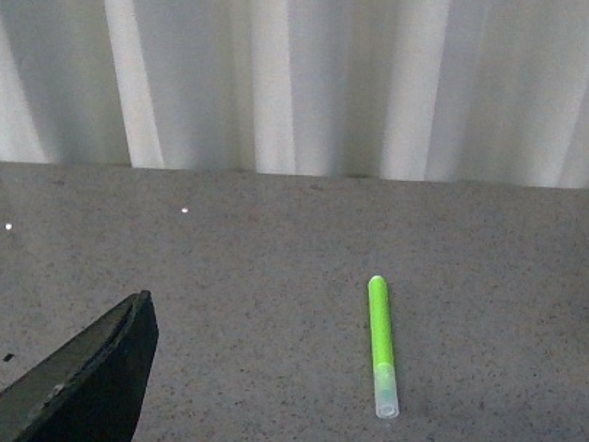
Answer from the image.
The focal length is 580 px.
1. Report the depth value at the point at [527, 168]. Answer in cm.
66.9
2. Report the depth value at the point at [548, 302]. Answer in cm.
49.4
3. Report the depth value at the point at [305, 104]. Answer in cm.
61.6
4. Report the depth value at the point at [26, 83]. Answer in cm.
64.2
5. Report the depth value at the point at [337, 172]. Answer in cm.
69.0
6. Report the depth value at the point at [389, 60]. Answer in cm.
60.3
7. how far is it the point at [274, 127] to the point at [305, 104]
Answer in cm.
4.6
